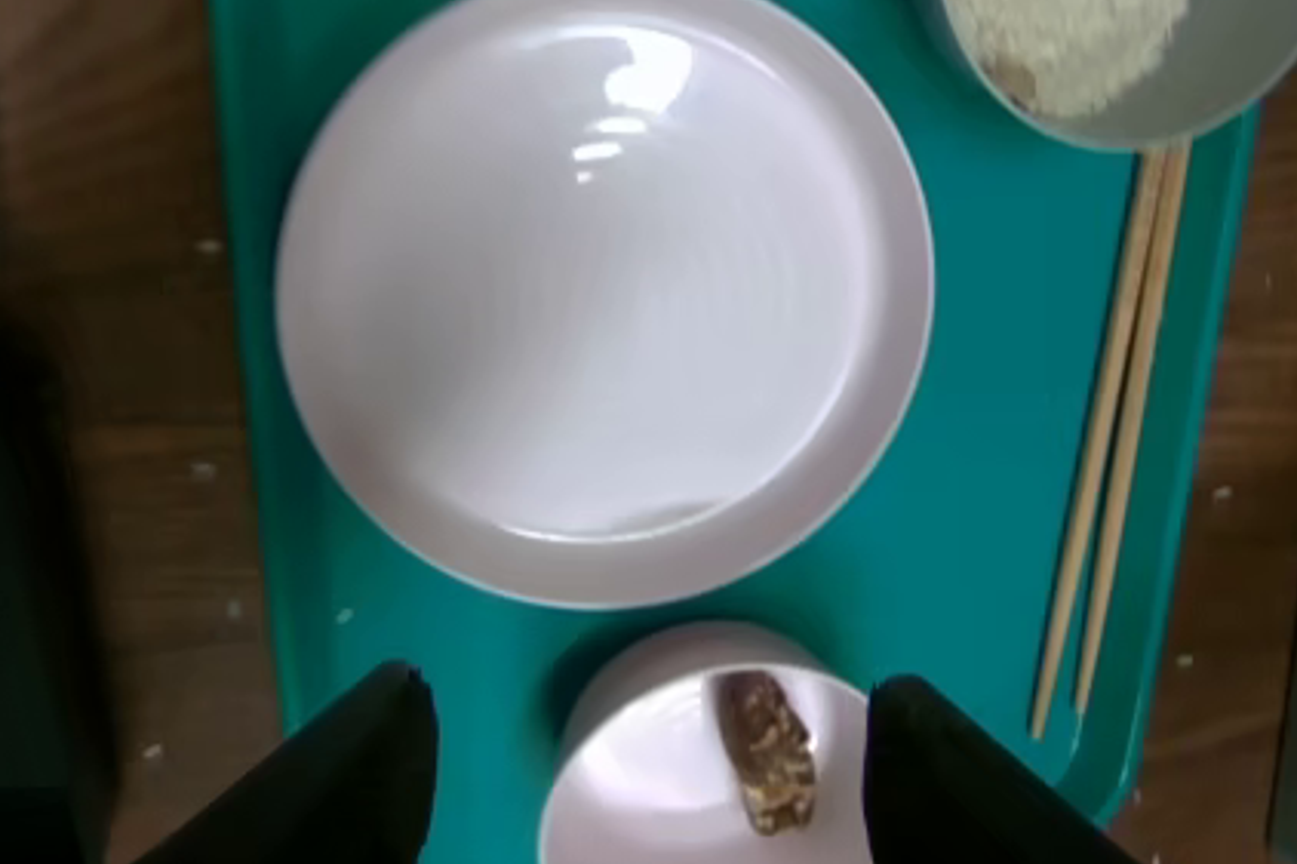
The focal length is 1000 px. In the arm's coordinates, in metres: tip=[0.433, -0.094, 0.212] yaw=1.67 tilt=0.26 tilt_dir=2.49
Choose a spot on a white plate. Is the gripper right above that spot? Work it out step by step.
White plate: at (607, 262)
Spot straight below the gripper: (523, 290)
Error right in the picture: about 0.024 m
Error up in the picture: about 0.009 m
Picture right, in the arm's axes = (cos(yaw), sin(yaw)) = (cos(1.67), sin(1.67)) = (-0.099, 0.995)
Picture up, in the arm's axes = (-sin(yaw), cos(yaw)) = (-0.995, -0.099)
Move = error right * picture right + error up * picture up = 0.024 * (-0.099, 0.995) + 0.009 * (-0.995, -0.099) = (-0.011, 0.023) m
Goal = tip + move = (0.433, -0.094) + (-0.011, 0.023) = (0.422, -0.071) m
Distance to move = sqrt((-0.011)^2 + 0.023^2) = 0.025 m
Lined up (within 0.02 m)? 0.025 >= 0.02, so no
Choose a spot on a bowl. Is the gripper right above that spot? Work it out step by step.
Bowl: at (656, 847)
Spot straight below the gripper: (523, 290)
Error right in the picture: about 0.040 m
Error up in the picture: about -0.194 m
Picture right, in the arm's axes = (cos(yaw), sin(yaw)) = (cos(1.67), sin(1.67)) = (-0.099, 0.995)
Picture up, in the arm's axes = (-sin(yaw), cos(yaw)) = (-0.995, -0.099)
Move = error right * picture right + error up * picture up = 0.040 * (-0.099, 0.995) + (-0.194) * (-0.995, -0.099) = (0.189, 0.059) m
Goal = tip + move = (0.433, -0.094) + (0.189, 0.059) = (0.622, -0.035) m
Distance to move = sqrt(0.189^2 + 0.059^2) = 0.198 m
Lined up (within 0.02 m)? 0.198 >= 0.02, so no
